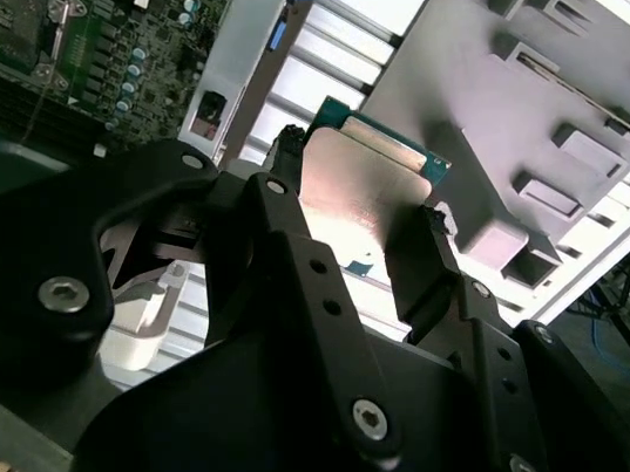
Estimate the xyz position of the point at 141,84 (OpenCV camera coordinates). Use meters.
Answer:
(-0.122, -0.107, 0.325)

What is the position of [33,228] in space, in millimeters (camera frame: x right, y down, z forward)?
(-43, -1, 71)

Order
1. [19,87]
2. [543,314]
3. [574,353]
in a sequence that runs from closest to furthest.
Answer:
[19,87]
[543,314]
[574,353]

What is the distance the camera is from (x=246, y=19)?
16.2 cm

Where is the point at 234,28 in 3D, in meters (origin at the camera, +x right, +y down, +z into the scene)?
(-0.029, -0.074, 0.164)

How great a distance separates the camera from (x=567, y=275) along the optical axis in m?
0.446

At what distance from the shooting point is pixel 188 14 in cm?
29.1

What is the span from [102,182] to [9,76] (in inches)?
12.29

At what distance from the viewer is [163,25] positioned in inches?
11.93

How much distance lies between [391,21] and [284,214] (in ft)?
0.872

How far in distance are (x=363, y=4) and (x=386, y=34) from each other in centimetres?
2.7

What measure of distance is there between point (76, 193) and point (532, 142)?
14.05 inches

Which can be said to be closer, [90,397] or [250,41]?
[90,397]

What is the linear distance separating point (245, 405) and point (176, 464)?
0.013 m

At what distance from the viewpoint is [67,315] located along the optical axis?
61mm

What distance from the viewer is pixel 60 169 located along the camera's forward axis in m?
0.362

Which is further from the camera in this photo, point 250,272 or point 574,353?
point 574,353

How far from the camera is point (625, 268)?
3.821ft

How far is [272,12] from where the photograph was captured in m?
0.160

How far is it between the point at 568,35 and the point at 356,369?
33.8cm

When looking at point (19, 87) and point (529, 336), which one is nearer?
point (529, 336)

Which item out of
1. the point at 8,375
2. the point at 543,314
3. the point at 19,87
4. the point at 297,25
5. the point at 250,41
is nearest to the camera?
the point at 8,375

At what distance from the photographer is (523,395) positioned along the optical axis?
3.27 inches
